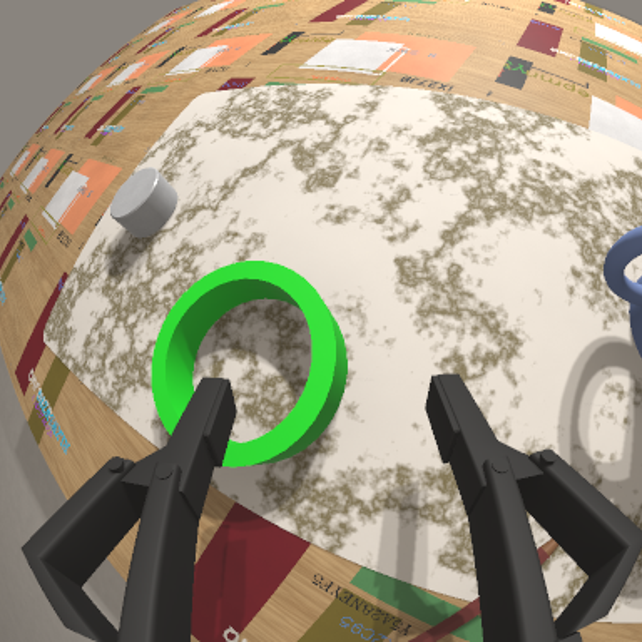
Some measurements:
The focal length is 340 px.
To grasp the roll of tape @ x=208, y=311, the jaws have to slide left.
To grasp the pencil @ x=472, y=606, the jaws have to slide right.
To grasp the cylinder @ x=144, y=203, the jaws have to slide left.
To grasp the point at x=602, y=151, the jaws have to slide right.
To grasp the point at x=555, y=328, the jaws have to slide right.
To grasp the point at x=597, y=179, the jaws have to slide right.
